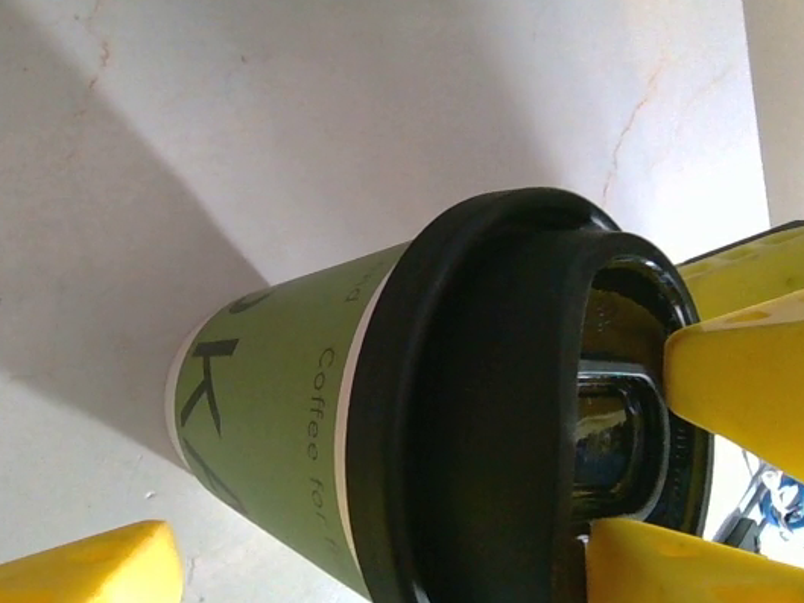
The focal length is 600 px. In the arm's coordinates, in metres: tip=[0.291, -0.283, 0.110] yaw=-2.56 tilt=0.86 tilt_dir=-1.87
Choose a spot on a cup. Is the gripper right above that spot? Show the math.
Cup: pixel (292, 421)
Spot straight below the gripper: (378, 550)
Error right in the image ≈ -0.005 m
Error up in the image ≈ 0.020 m
Image right, in the arm's axes = (cos(yaw), sin(yaw)) = (cos(-2.56), sin(-2.56)) = (-0.836, -0.549)
Image up, in the arm's axes = (-sin(yaw), cos(yaw)) = (0.549, -0.836)
Move = error right * image right + error up * image up = -0.005 * (-0.836, -0.549) + 0.020 * (0.549, -0.836) = (0.015, -0.014) m
New position = tip + move = (0.291, -0.283) + (0.015, -0.014) = (0.306, -0.297) m
Length of the move = sqrt(0.015^2 + (-0.014)^2) = 0.021 m
Lined up (within 0.02 m)? 0.021 >= 0.02, so no
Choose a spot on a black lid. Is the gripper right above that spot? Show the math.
Black lid: pixel (490, 421)
Spot straight below the gripper: (378, 550)
Error right in the image ≈ 0.001 m
Error up in the image ≈ 0.022 m
Image right, in the arm's axes = (cos(yaw), sin(yaw)) = (cos(-2.56), sin(-2.56)) = (-0.836, -0.549)
Image up, in the arm's axes = (-sin(yaw), cos(yaw)) = (0.549, -0.836)
Move = error right * image right + error up * image up = 0.001 * (-0.836, -0.549) + 0.022 * (0.549, -0.836) = (0.011, -0.019) m
New position = tip + move = (0.291, -0.283) + (0.011, -0.019) = (0.302, -0.302) m
Length of the move = sqrt(0.011^2 + (-0.019)^2) = 0.022 m
Lined up (within 0.02 m)? 0.022 >= 0.02, so no
